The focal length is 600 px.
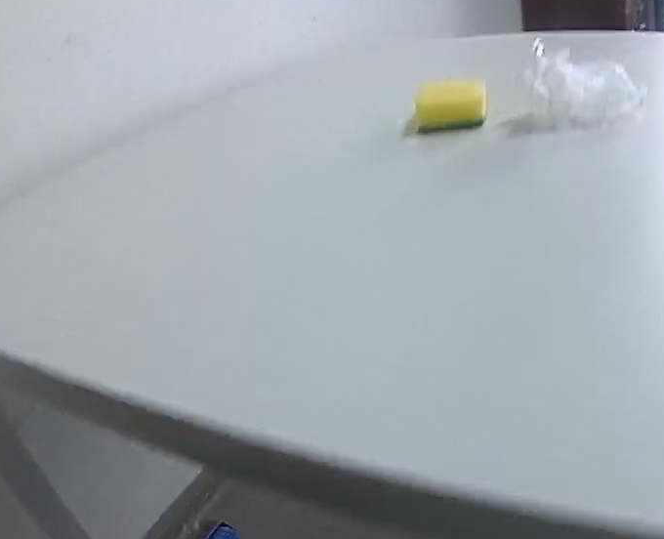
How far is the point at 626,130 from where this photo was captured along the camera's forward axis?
1.313 feet

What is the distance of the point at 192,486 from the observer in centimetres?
112.6

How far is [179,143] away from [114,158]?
108mm

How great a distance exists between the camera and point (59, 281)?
1.226 ft

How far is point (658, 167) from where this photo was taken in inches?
12.61

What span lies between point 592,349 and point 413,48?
1.06 m

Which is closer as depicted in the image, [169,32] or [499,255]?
[499,255]

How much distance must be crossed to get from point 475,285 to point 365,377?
6.6 cm

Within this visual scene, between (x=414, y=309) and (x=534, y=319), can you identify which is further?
(x=414, y=309)

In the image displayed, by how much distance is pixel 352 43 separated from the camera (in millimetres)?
1457

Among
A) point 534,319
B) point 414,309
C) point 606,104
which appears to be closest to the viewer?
point 534,319

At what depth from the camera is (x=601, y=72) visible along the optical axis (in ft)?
1.41

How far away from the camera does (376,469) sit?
158 millimetres

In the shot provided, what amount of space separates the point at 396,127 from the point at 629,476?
425mm

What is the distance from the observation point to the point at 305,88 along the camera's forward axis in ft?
2.87

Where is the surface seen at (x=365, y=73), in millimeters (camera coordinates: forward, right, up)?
(890, 39, 300)

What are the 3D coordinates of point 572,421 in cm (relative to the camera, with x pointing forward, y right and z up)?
(15.3, 6.6, -4.2)

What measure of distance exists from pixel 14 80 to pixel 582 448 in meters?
0.92

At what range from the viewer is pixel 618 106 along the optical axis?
0.41 metres

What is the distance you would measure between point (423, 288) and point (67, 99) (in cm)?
84.3

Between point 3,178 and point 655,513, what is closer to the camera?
point 655,513

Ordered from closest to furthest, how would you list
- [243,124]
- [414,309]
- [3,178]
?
[414,309] → [243,124] → [3,178]

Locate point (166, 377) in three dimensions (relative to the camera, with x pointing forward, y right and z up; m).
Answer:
(0.228, -0.066, -0.040)
